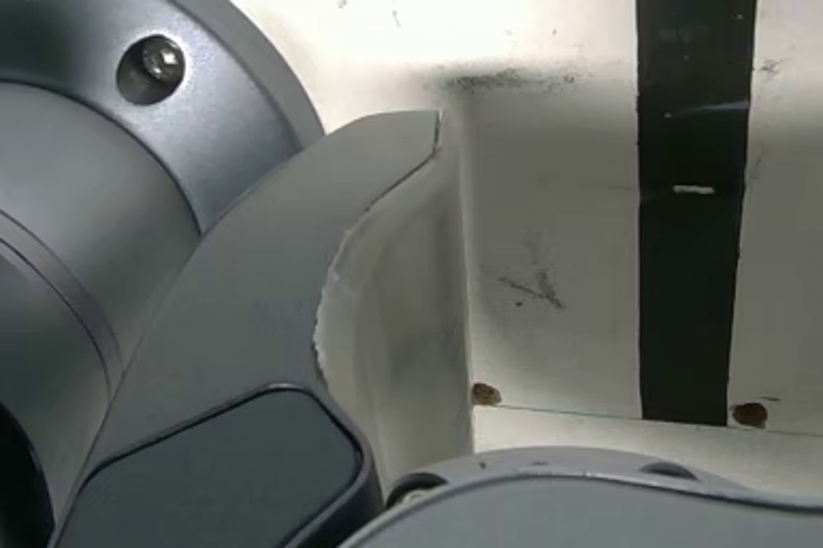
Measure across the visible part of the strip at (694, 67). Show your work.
Real span ~ 2.0 cm
Edge pixels: (639, 64), (751, 71)
Span in pixels = sqrt((751 - 639)**2 + (71 - 64)**2) = 112 px
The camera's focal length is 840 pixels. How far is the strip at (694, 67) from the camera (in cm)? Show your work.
Distance = focal length * real span / span in pixels = 840 * 2.0 / 112 = 15.0 cm
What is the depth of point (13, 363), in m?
0.12
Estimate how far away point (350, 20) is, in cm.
15.9
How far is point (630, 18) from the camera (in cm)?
14.6
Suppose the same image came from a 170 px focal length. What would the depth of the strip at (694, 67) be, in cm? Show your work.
Distance = focal length * real span / span in pixels = 170 * 2.0 / 112 = 3.0 cm
